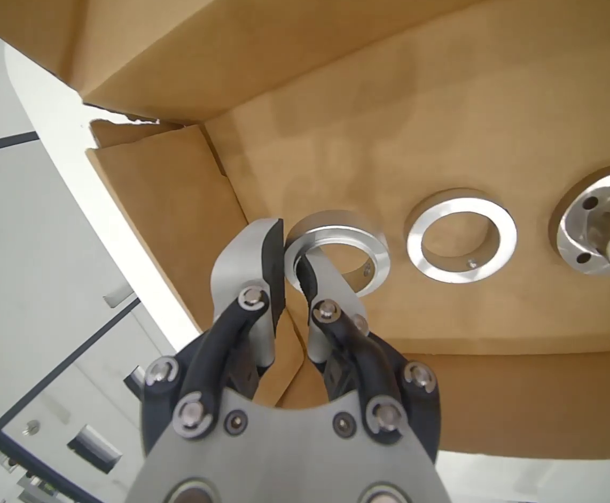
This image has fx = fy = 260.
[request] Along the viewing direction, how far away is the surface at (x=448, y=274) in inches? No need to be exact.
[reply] As far as I can tell, the surface at (x=448, y=274) is 6 inches from the camera.
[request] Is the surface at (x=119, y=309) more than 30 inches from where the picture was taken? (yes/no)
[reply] No
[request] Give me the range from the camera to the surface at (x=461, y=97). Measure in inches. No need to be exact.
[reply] Seen from the camera, the surface at (x=461, y=97) lies at a depth of 4 inches.
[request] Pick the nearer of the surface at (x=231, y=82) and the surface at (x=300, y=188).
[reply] In the comparison between the surface at (x=231, y=82) and the surface at (x=300, y=188), the closer to the camera is the surface at (x=231, y=82).
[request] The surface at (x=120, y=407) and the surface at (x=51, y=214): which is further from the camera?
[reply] When the surface at (x=120, y=407) and the surface at (x=51, y=214) are compared by camera distance, the farther is the surface at (x=120, y=407).
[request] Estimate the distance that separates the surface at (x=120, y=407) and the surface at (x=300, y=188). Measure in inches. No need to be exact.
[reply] Between the surface at (x=120, y=407) and the surface at (x=300, y=188), the distance is 23 inches.
